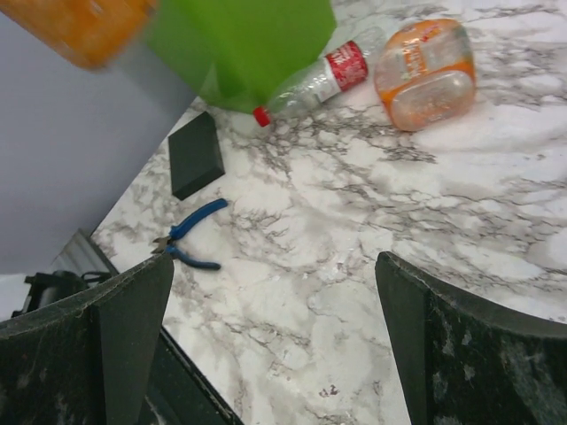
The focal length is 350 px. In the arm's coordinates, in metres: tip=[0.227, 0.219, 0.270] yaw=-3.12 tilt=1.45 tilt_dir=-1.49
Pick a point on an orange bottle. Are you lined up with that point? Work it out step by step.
Orange bottle: at (423, 71)
Spot straight below the gripper: (401, 358)
Offset right in the picture ≈ 0.099 m
Offset up in the picture ≈ 0.316 m
Picture right, in the arm's axes = (cos(yaw), sin(yaw)) = (cos(-3.12), sin(-3.12)) = (-1.000, -0.022)
Picture up, in the arm's axes = (-sin(yaw), cos(yaw)) = (0.022, -1.000)
Move = offset right × picture right + offset up × picture up = 0.099 × (-1.000, -0.022) + 0.316 × (0.022, -1.000) = (-0.092, -0.318) m
Goal = tip + move = (0.227, 0.219) + (-0.092, -0.318) = (0.135, -0.099) m
Distance to move = √((-0.092)² + (-0.318)²) = 0.331 m
Lined up (within 0.02 m)? 0.331 ≥ 0.02, so no
